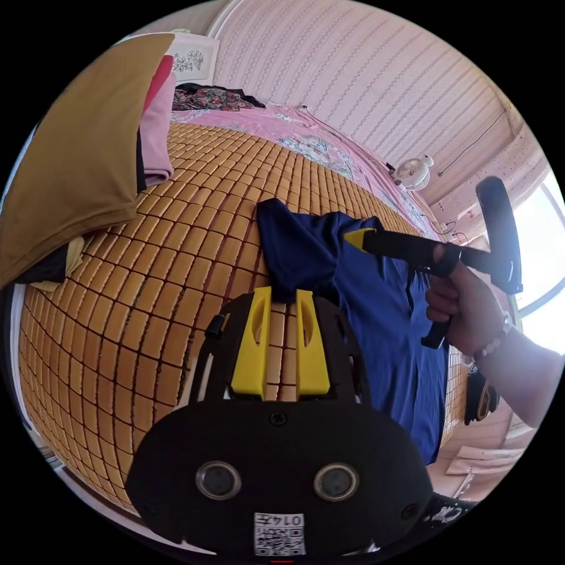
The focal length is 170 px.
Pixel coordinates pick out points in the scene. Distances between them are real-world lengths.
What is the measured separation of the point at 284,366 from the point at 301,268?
115 mm

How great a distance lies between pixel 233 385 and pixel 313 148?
655 millimetres

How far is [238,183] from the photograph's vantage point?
0.722 ft

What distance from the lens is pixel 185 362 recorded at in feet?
0.391

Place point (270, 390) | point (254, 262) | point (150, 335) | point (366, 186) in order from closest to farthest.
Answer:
point (150, 335) → point (270, 390) → point (254, 262) → point (366, 186)

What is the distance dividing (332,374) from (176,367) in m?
0.125

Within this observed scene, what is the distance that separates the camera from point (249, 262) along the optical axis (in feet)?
0.593

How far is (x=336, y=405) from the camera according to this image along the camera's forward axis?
0.049 metres

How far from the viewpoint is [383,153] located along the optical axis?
96.4cm

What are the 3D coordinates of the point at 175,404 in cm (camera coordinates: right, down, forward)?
(-9.1, 9.7, 10.2)

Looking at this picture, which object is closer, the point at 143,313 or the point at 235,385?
the point at 235,385

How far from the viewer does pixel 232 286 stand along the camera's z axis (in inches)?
6.44

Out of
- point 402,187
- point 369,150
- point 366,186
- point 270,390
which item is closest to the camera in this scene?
point 270,390

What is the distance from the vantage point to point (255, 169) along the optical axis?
0.253 m

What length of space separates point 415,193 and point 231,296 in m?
1.540

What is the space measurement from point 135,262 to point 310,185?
331 mm

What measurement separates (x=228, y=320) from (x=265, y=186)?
0.237 metres

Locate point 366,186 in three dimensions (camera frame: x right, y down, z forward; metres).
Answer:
(0.277, -0.336, 0.451)

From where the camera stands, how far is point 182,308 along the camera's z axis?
13.6 centimetres

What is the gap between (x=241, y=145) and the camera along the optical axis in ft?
0.925

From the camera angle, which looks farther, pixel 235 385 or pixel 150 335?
pixel 150 335

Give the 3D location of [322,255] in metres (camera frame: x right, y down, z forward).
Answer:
(0.053, -0.044, 0.221)

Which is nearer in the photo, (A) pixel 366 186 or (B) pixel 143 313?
(B) pixel 143 313
